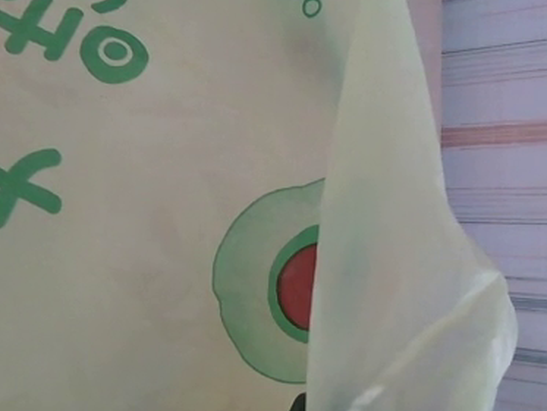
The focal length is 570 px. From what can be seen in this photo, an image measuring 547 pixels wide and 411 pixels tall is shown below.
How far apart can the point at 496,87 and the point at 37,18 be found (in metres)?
0.587

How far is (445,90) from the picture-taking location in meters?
0.789

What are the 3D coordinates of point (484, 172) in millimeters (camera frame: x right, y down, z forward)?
(288, -45, 761)

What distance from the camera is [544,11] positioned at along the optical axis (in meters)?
0.712

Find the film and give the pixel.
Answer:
[398,355]

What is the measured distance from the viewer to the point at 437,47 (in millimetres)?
721

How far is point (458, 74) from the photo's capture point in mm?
778

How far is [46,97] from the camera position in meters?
0.375

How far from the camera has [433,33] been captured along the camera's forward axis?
27.97 inches

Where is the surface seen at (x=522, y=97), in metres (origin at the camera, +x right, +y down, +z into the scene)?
(0.328, -0.142, 0.731)

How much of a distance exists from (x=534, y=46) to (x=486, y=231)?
0.250m

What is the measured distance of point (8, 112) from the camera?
36.1 centimetres

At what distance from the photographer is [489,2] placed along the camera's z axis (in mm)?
751
